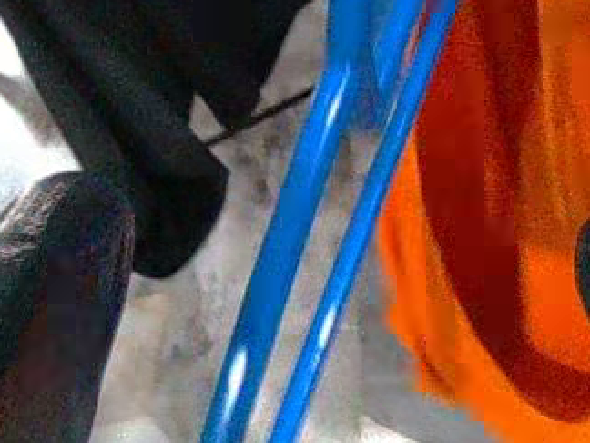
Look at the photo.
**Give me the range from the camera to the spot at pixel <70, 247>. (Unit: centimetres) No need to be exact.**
~8 centimetres

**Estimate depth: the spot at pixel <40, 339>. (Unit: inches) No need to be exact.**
~3 inches

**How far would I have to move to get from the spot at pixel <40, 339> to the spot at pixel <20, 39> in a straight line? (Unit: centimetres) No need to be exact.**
~63 centimetres

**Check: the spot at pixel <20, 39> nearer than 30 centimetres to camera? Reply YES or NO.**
NO

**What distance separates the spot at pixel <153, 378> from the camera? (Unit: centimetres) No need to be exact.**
~109 centimetres

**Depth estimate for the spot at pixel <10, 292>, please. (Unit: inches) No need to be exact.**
~3 inches

